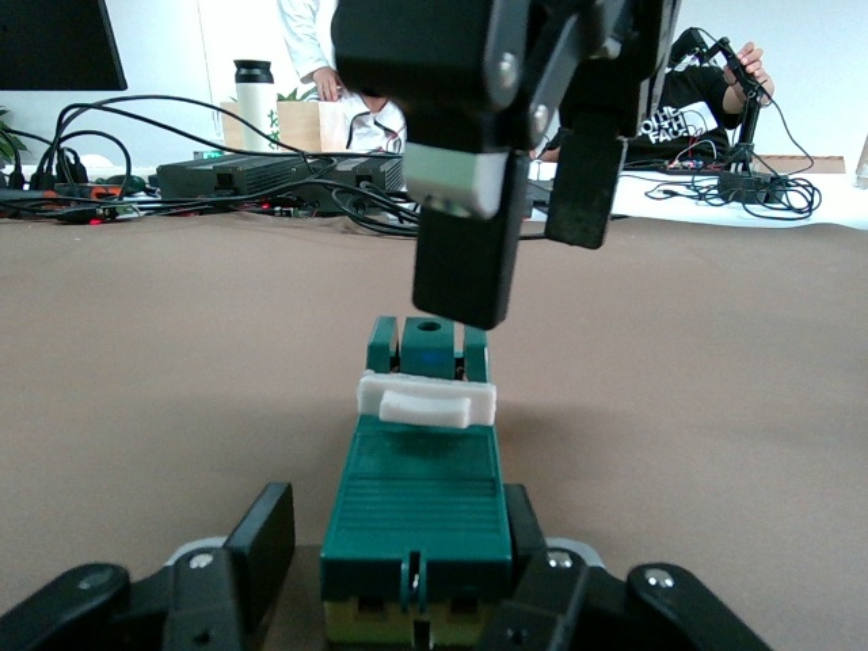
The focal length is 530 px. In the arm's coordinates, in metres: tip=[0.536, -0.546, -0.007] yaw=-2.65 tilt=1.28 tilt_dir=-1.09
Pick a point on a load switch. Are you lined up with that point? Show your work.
Load switch: at (421, 475)
Spot straight below the gripper: (404, 530)
Error right in the image ≈ 0.005 m
Error up in the image ≈ -0.013 m, after correcting for the viewing angle (in raw pixels, the point is above the landing spot)
Image right, in the arm's axes = (cos(yaw), sin(yaw)) = (cos(-2.65), sin(-2.65)) = (-0.882, -0.472)
Image up, in the arm's axes = (-sin(yaw), cos(yaw)) = (0.472, -0.882)
Move = error right × image right + error up × image up = 0.005 × (-0.882, -0.472) + (-0.013) × (0.472, -0.882) = (-0.011, 0.009) m
Goal = tip + move = (0.536, -0.546) + (-0.011, 0.009) = (0.525, -0.537) m
Length of the move = √((-0.011)² + 0.009²) = 0.014 m
Lined up (within 0.02 m)? 0.014 < 0.02, so yes
